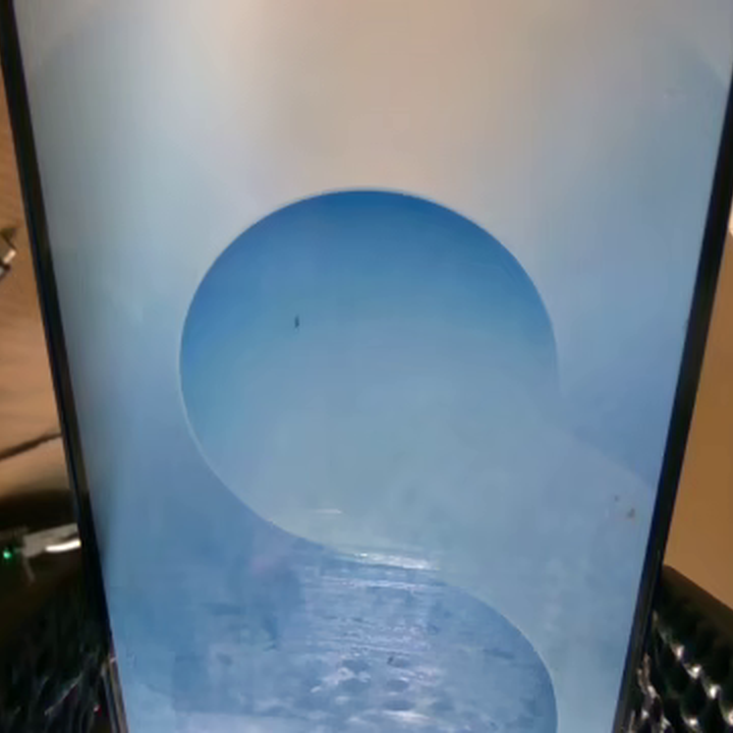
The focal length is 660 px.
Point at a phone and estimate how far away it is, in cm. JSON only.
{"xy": [381, 196], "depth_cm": 6.9}
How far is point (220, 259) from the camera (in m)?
0.072
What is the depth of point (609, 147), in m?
0.067
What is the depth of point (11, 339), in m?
0.293
